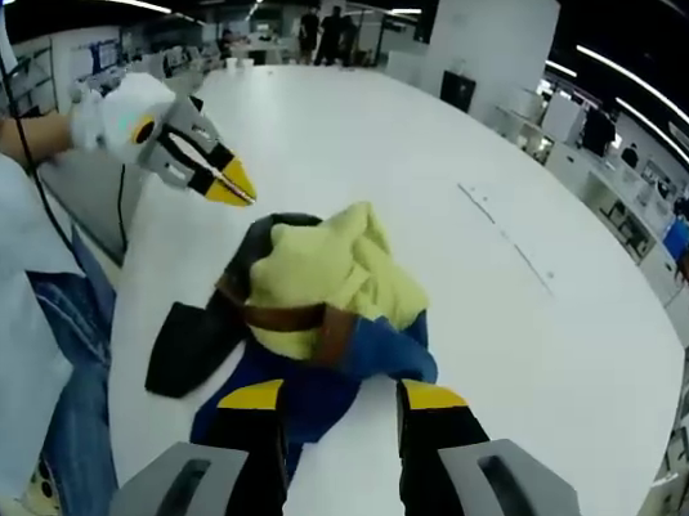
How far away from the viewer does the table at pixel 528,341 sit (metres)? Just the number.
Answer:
0.262
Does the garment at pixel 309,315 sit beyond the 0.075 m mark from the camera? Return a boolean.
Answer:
true
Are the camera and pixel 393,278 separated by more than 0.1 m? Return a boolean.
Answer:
true
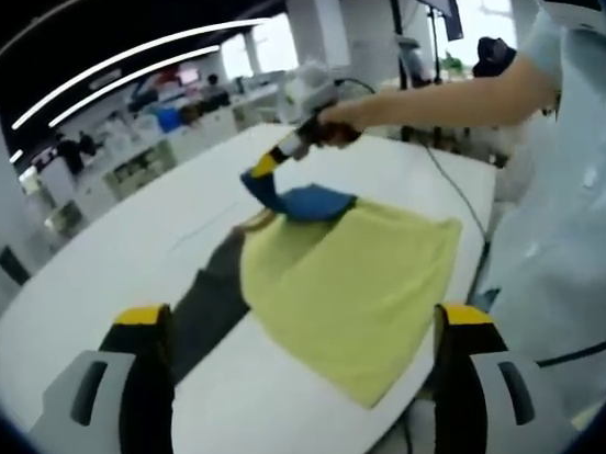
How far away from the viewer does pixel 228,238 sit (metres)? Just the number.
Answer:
0.499
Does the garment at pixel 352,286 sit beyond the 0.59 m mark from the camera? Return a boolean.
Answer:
false
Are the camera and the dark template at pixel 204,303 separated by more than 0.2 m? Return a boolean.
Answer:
true
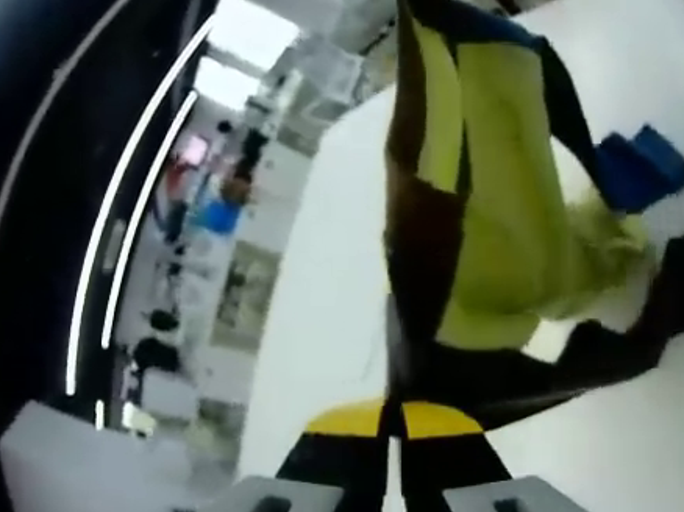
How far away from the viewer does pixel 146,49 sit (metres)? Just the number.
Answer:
3.197
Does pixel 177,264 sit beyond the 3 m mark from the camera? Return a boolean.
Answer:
true
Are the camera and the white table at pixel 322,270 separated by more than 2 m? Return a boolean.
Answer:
false
